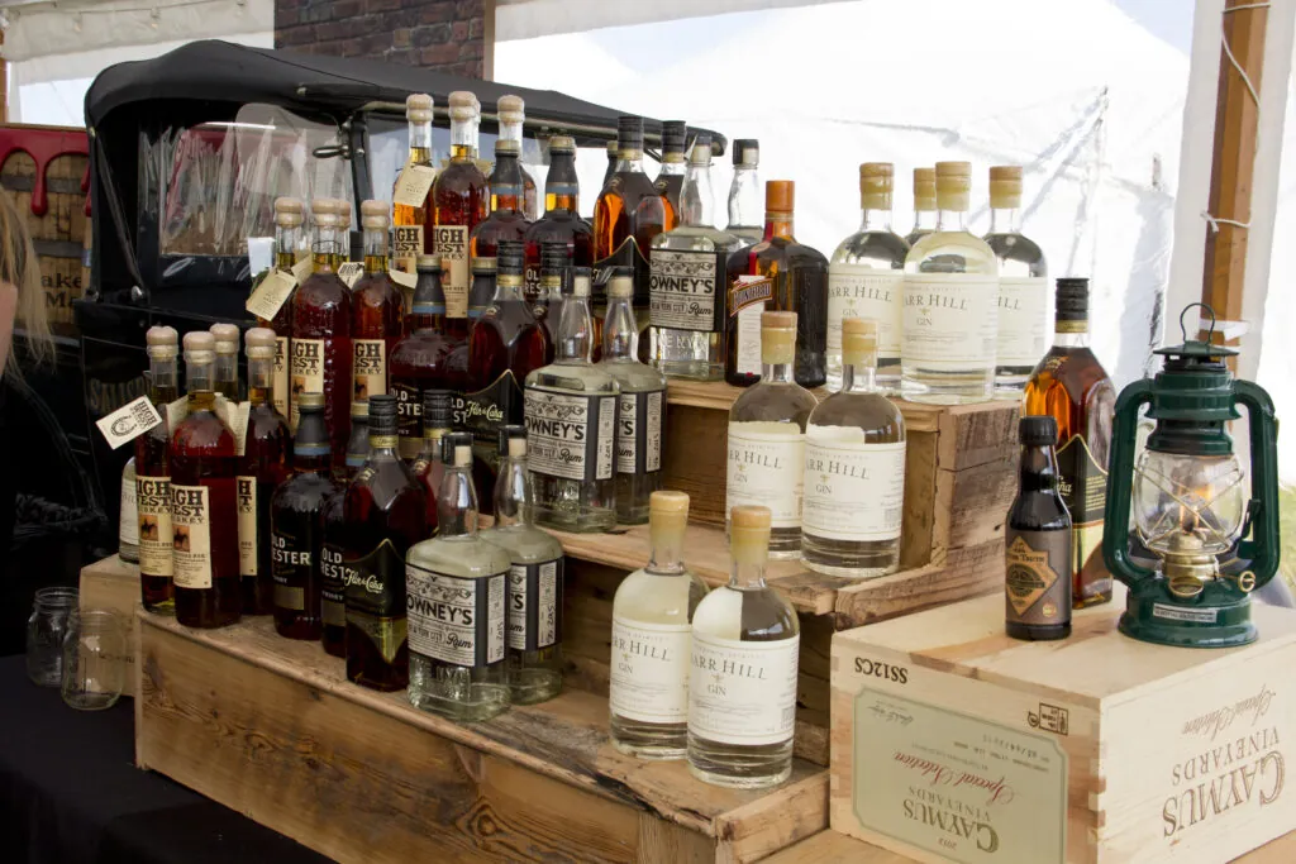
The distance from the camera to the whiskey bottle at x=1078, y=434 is 5.7 feet.
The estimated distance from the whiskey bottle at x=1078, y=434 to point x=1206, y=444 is 0.4 feet.
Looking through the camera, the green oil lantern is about 5.5 feet away.
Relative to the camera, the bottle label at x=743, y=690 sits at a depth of 5.4 feet.
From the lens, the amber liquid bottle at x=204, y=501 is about 6.8 feet away.
